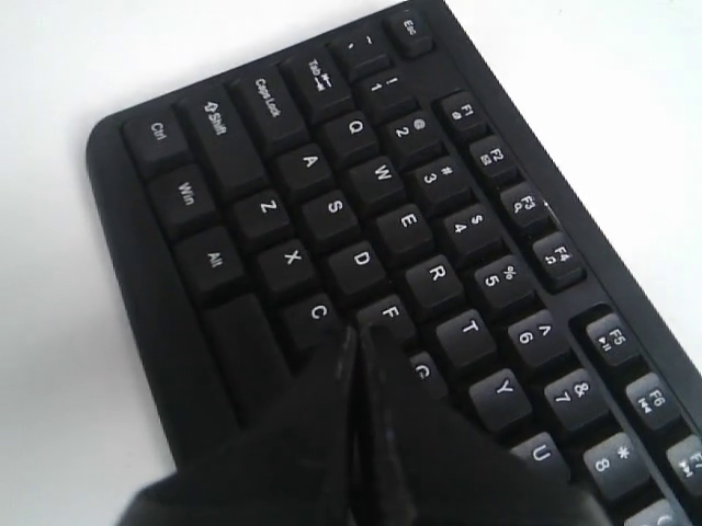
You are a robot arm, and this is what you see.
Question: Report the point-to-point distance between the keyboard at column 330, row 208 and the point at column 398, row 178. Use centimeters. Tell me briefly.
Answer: Estimated: 2.4 cm.

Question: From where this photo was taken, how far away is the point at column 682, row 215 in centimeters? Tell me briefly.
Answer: 19.9 cm or so.

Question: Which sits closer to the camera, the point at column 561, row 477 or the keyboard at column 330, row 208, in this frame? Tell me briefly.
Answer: The point at column 561, row 477, I think.

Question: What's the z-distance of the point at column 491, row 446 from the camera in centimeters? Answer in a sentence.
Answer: Its depth is about 7.0 cm.

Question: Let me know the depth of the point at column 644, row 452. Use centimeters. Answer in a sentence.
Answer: The depth is 15.0 cm.

